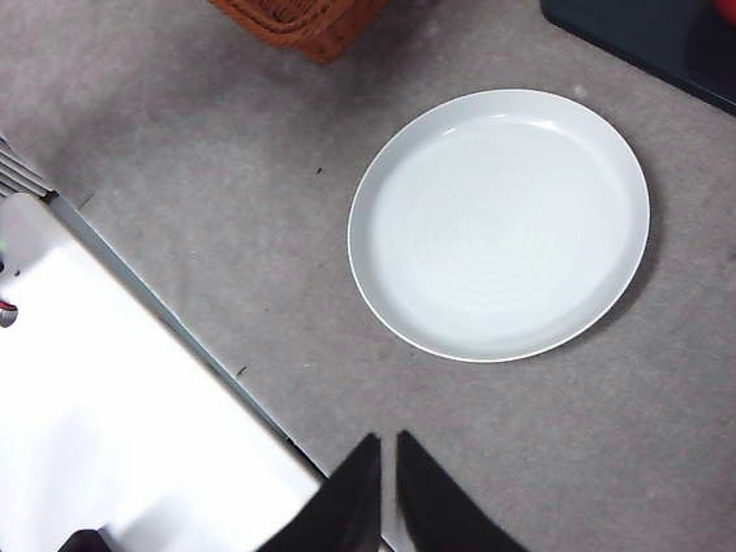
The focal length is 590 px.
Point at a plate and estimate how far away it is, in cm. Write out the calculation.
Pixel: (500, 214)
Opposite edges: (348, 225), (648, 225)
Size in the image = 648 - 348 = 300 px
True size ≈ 18.6 cm
Distance = focal length × true size / size in the image = 590 × 18.6 / 300 = 36.6 cm
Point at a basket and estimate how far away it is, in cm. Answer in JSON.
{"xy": [315, 26], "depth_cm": 39.6}
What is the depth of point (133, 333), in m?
0.44
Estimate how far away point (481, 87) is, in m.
0.42
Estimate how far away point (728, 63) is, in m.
0.36
